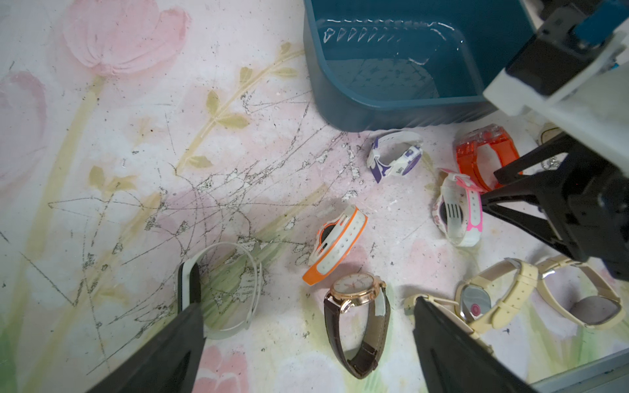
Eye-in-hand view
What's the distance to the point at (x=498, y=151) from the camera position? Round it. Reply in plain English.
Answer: Roughly 25 cm.
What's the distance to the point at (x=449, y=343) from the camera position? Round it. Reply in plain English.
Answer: Roughly 7 cm.
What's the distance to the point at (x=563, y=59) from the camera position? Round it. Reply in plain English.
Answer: Roughly 12 cm.
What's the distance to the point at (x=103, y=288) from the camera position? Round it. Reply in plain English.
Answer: Roughly 17 cm.
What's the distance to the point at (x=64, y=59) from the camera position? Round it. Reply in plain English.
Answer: Roughly 20 cm.
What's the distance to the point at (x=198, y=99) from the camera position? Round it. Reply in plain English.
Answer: Roughly 22 cm.
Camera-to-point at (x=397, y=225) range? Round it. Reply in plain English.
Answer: Roughly 22 cm.
